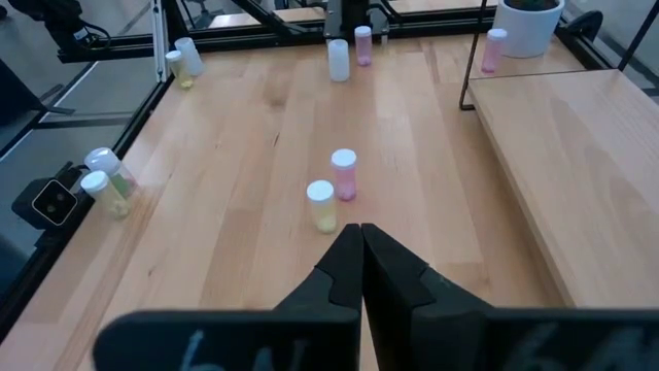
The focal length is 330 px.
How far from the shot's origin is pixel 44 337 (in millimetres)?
322

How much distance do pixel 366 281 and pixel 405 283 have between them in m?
0.025

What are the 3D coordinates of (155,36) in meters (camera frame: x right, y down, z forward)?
(-0.329, -0.277, 0.631)

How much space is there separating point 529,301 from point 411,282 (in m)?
0.293

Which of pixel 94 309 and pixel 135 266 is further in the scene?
pixel 135 266

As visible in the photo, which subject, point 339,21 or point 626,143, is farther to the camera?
point 339,21

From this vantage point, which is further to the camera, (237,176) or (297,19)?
(297,19)

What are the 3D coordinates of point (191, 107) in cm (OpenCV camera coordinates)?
(-23.5, -12.6, 57.1)

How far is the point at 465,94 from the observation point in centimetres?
51.2

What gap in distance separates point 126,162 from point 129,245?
0.161 meters

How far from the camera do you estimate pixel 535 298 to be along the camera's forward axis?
0.969ft

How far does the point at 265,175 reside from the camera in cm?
44.0

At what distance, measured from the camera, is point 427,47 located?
0.626m

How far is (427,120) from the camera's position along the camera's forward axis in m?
0.482

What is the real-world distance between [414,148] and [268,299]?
0.870 feet

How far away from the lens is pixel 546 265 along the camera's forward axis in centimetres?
31.1

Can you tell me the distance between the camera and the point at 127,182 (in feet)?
1.425

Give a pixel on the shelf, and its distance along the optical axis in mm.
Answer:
[577, 155], 348 mm
